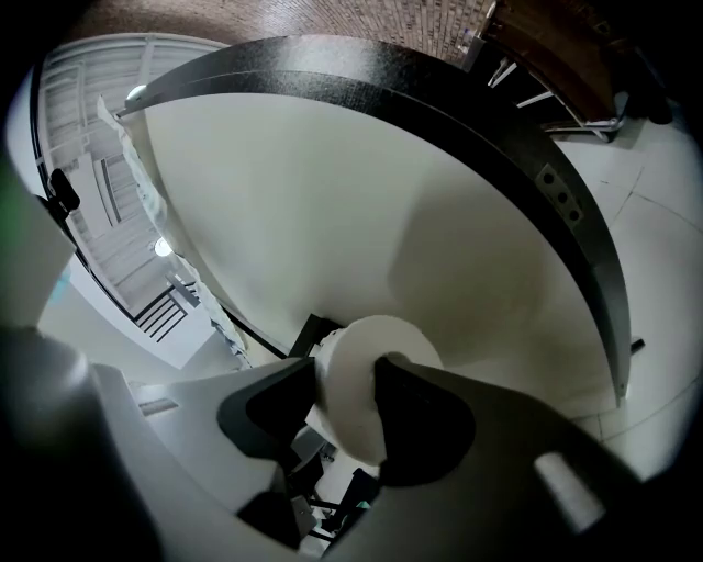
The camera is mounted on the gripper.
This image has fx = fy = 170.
Is the surface at x=209, y=178 or is the surface at x=355, y=212 the farther one from the camera?
A. the surface at x=209, y=178 B. the surface at x=355, y=212
Answer: A
The surface at x=209, y=178 to the surface at x=395, y=282, how far?
A. 12.4 centimetres B. 20.2 centimetres C. 7.6 centimetres D. 33.1 centimetres
Answer: B
What's the distance to the surface at x=368, y=303 from the camera position?
A. 28.7 centimetres B. 53.8 centimetres C. 15.3 centimetres
Answer: C
Estimate the distance from the camera to the surface at x=283, y=352.
A. 118.2 centimetres B. 75.9 centimetres
Answer: B
